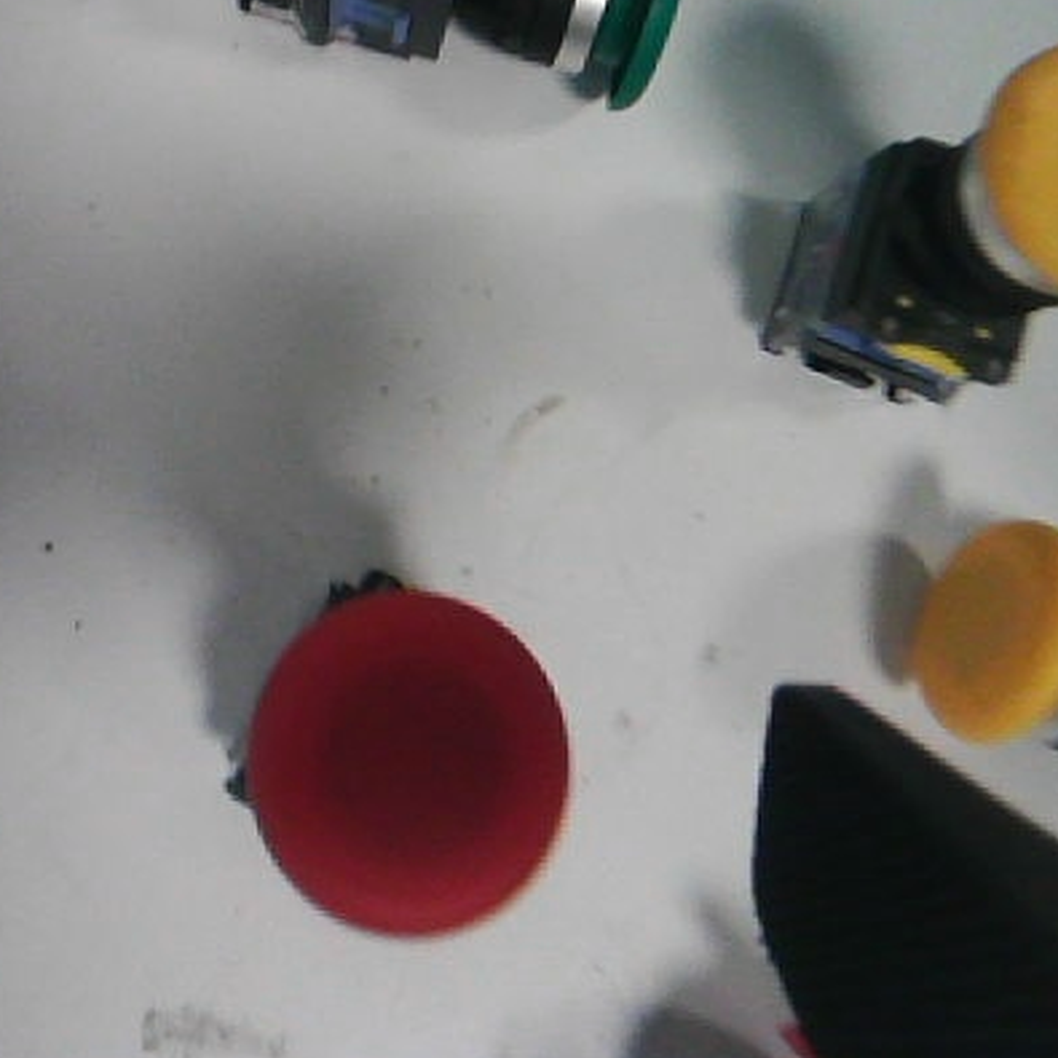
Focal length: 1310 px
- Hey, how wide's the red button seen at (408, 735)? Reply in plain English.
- About 3.8 centimetres.
